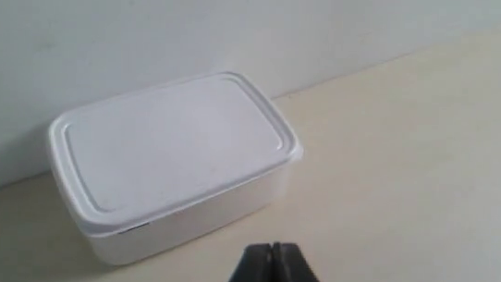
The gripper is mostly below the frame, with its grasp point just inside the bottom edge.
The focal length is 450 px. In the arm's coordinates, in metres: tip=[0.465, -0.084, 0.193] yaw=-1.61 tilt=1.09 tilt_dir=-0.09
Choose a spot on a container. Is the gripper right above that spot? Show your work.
Container: at (172, 153)
Going straight down, the gripper lands: below the image
Offset right in the image ≈ -0.060 m
Offset up in the image ≈ 0.189 m
Image right, in the arm's axes = (cos(yaw), sin(yaw)) = (cos(-1.61), sin(-1.61)) = (-0.039, -0.999)
Image up, in the arm's axes = (-sin(yaw), cos(yaw)) = (0.999, -0.039)
Move = offset right × image right + offset up × image up = -0.060 × (-0.039, -0.999) + 0.189 × (0.999, -0.039) = (0.191, 0.053) m
New position = tip + move = (0.465, -0.084) + (0.191, 0.053) = (0.656, -0.031) m
Length of the move = √(0.191² + 0.053²) = 0.198 m
Lined up (within 0.02 m)? 0.198 ≥ 0.02, so no
